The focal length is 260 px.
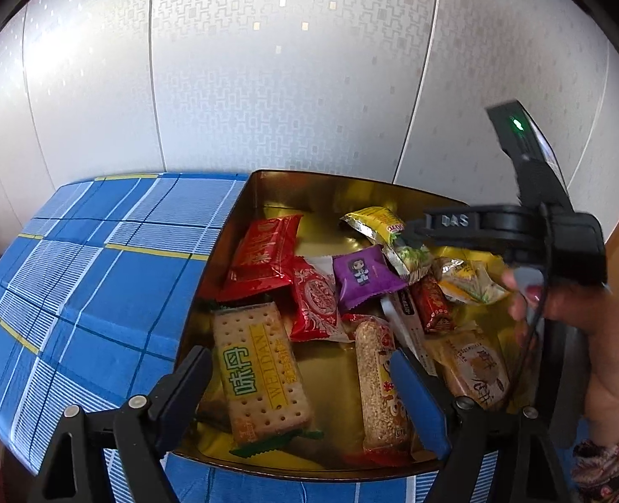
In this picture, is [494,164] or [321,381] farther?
[494,164]

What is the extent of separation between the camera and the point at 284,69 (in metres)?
0.285

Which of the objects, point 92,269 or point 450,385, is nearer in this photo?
point 450,385

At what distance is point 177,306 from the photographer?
0.201m

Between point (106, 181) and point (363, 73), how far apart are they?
0.464 m

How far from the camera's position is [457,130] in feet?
1.036

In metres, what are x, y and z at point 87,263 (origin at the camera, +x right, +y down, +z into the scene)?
(-0.264, 0.006, 0.220)

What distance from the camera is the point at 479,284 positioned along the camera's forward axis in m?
0.208

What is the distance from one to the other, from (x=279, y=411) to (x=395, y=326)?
0.375 feet

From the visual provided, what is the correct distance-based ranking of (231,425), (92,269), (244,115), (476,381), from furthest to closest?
(244,115) → (92,269) → (476,381) → (231,425)

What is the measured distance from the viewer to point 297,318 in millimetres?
178

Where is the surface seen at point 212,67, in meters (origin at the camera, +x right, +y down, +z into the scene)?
(-0.133, -0.268, 0.278)

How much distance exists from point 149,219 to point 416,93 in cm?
40.0

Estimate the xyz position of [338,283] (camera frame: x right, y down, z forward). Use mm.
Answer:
(24, 27, 212)

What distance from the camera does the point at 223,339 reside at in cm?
15.4

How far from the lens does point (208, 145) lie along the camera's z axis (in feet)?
1.206

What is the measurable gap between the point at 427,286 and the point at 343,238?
0.352 feet

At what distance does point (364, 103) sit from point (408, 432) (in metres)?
0.376

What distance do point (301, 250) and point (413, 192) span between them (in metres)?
0.156

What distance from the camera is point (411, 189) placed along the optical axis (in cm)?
29.0

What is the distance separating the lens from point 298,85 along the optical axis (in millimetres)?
301

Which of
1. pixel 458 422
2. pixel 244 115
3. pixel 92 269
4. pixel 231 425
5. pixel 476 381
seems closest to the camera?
pixel 458 422

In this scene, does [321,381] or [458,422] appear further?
[321,381]
